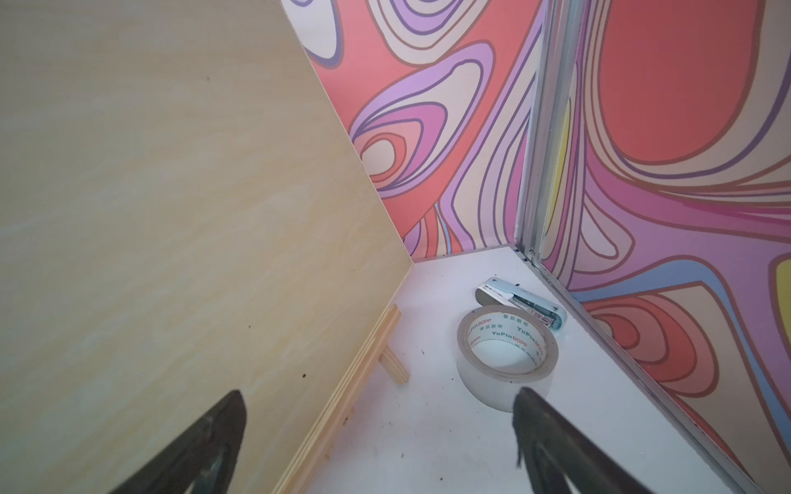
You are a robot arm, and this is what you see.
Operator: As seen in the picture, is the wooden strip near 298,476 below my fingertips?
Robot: Yes.
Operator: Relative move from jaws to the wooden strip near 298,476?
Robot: I can touch the wooden strip near 298,476 with my fingertips by moving 5.7 cm to the left, 12.2 cm down and 3.8 cm forward.
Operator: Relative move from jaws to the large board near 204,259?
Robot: I can touch the large board with my fingertips by moving 11.1 cm to the left, 0.5 cm up and 8.6 cm forward.
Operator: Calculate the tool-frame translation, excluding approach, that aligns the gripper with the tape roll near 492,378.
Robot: To center the tape roll near 492,378 on the tool axis, the gripper moves 10.6 cm to the right and 13.9 cm down.
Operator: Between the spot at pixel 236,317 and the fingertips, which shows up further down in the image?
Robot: The fingertips are further down in the image.
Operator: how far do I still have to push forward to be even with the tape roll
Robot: Only counting the approach direction, the tape roll is forward of the fingertip plane by 12.6 cm.
